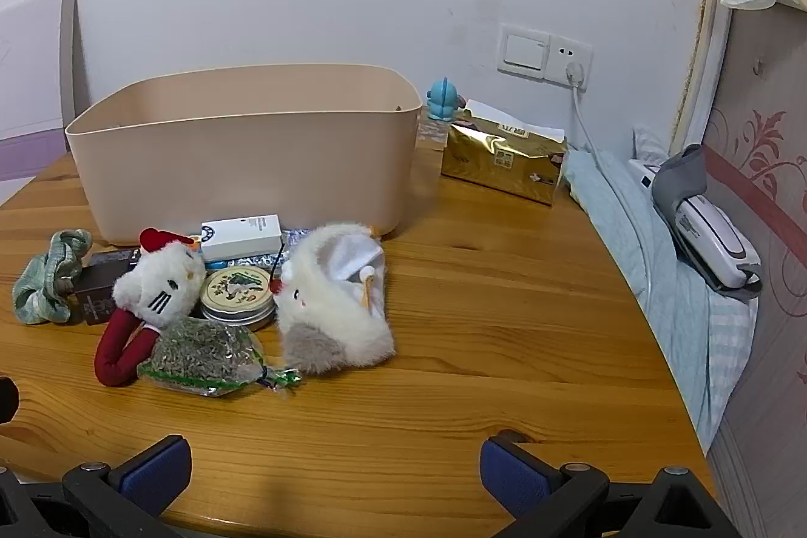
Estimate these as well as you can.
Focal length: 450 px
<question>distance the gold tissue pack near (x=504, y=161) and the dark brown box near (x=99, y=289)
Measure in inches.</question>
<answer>16.0in</answer>
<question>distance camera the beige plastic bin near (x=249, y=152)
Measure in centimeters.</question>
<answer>29.9cm</answer>
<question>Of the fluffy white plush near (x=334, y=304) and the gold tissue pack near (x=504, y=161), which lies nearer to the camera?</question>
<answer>The fluffy white plush</answer>
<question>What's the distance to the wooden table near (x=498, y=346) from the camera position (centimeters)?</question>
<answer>29.4cm</answer>
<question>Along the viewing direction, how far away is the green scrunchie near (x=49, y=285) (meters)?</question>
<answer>0.271m</answer>
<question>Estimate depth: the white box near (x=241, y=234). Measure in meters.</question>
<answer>0.315m</answer>
